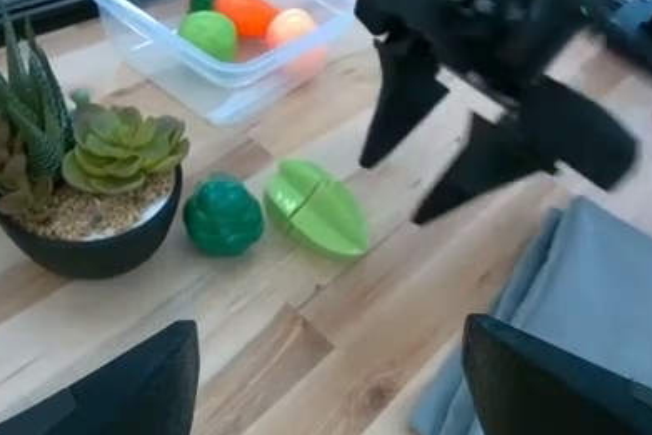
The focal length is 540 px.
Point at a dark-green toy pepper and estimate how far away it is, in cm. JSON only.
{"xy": [224, 210], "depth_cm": 31.8}
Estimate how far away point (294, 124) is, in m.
0.437
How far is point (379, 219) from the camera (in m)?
0.389
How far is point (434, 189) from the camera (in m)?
0.304
